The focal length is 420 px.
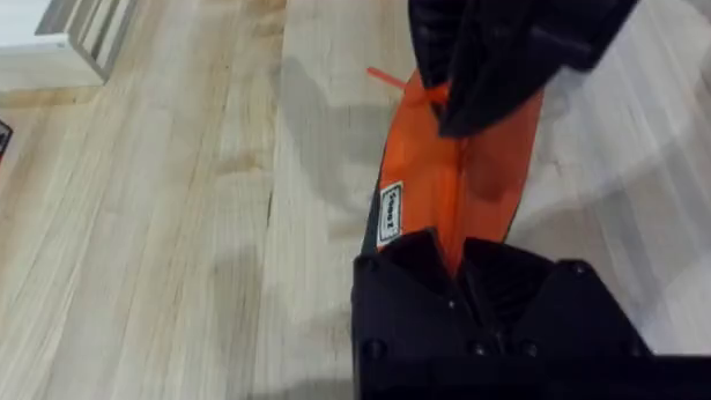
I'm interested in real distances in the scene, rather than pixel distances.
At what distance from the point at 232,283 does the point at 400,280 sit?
17.5cm

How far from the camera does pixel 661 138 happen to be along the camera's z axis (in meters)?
0.310

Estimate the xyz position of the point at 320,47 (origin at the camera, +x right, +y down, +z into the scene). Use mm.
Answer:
(-32, -138, 384)

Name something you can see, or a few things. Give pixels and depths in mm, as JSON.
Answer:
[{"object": "fabric", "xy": [489, 192], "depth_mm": 216}]

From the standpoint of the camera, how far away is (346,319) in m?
0.268

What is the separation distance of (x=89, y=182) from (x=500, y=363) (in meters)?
0.346

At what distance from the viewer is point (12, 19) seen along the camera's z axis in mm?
363

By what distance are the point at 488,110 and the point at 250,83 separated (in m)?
0.274

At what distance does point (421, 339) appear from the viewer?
124 millimetres

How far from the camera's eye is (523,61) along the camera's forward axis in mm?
121

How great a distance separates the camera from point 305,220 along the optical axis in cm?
30.4

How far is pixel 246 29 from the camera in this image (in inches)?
15.97

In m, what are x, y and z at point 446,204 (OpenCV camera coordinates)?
(0.042, 0.002, 0.193)

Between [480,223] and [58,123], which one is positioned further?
[58,123]

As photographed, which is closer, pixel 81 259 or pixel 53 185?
pixel 81 259

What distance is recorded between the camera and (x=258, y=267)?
290 mm

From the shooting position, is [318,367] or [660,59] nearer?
[318,367]

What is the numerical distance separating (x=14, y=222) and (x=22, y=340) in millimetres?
100
